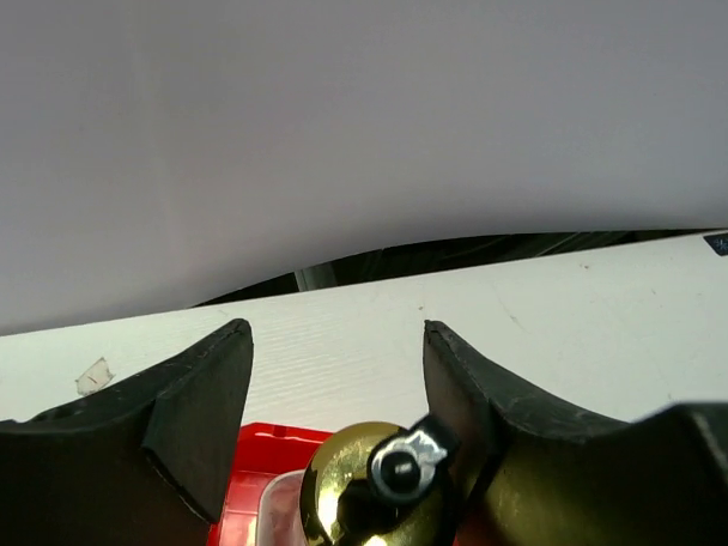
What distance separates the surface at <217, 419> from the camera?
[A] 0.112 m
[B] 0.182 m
A
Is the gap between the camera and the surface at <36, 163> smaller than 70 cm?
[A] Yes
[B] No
A
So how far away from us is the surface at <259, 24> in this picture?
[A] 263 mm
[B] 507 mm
A
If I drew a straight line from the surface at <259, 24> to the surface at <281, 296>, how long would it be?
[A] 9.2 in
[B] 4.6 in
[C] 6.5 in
A
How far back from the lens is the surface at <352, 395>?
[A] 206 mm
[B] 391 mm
B
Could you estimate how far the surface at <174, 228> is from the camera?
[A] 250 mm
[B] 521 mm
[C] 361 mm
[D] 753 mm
C
